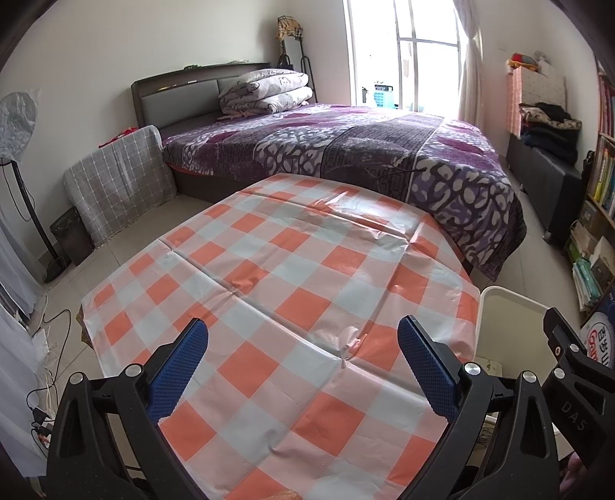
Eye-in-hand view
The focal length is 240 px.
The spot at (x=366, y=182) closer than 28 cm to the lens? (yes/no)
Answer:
no
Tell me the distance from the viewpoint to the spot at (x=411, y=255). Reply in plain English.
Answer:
From where the picture was taken, the spot at (x=411, y=255) is about 35.4 cm away.
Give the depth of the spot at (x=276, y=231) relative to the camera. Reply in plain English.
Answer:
The depth of the spot at (x=276, y=231) is 45.2 cm.
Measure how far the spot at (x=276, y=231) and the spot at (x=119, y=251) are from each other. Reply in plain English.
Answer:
The distance from the spot at (x=276, y=231) to the spot at (x=119, y=251) is 102.7 cm.
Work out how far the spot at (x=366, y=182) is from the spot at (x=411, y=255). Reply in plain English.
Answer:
Going straight from the spot at (x=366, y=182) to the spot at (x=411, y=255) covers 30.3 cm.
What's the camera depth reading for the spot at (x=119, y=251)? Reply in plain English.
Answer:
From where the picture was taken, the spot at (x=119, y=251) is about 95.4 cm away.
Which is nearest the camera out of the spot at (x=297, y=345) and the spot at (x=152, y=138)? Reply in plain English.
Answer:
Weighing the spot at (x=297, y=345) against the spot at (x=152, y=138) for camera distance, the nearer is the spot at (x=297, y=345).
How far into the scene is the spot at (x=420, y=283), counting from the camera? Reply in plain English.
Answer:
Looking through the camera, the spot at (x=420, y=283) is about 32.0 cm away.
